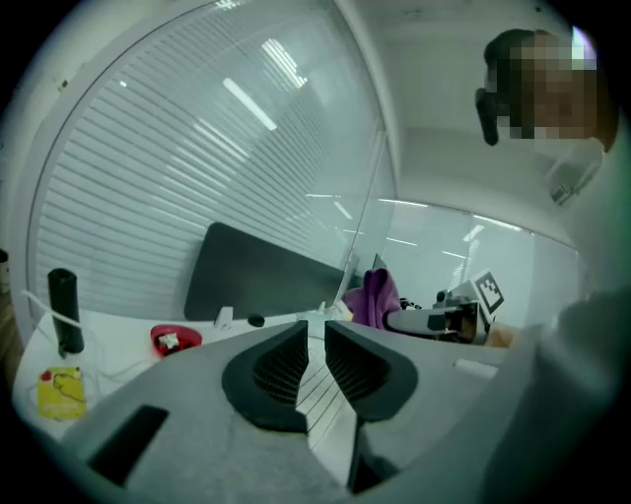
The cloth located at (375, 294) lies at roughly 185 millimetres from the camera.
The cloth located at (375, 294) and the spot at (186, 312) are 387 millimetres apart.
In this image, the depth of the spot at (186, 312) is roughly 259 millimetres.
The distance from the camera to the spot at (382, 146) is 1183 millimetres.
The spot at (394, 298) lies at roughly 184 millimetres from the camera.
